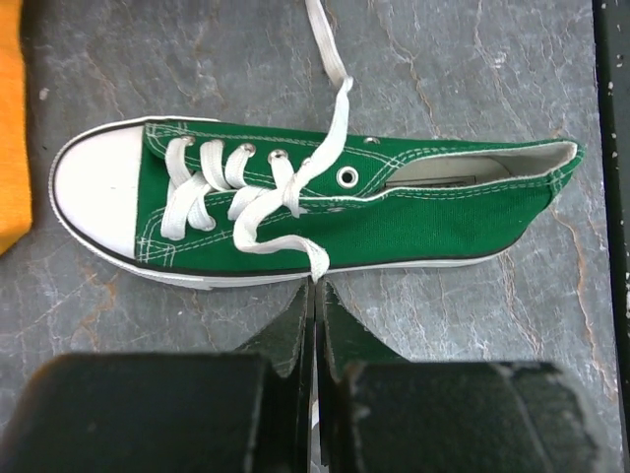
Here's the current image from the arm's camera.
Range to the spot at (x=142, y=28)? Use millimeters. Leave out the unit.
250
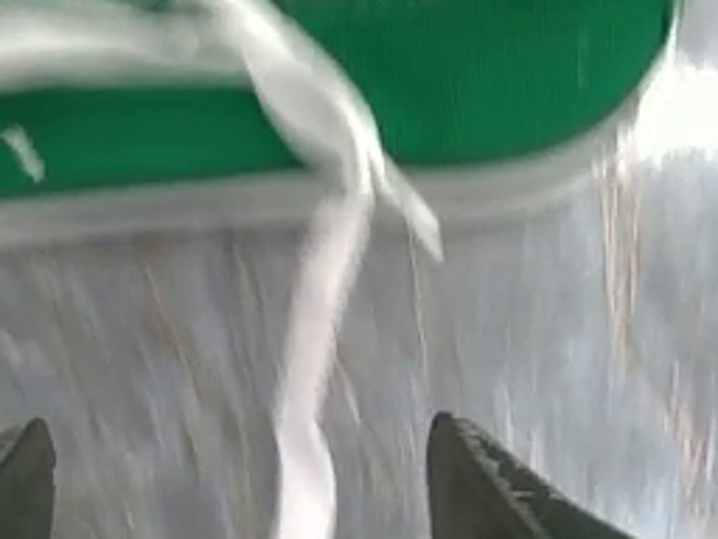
Range to the spot at (x=413, y=478)? Use millimeters. Leave out the unit.
216
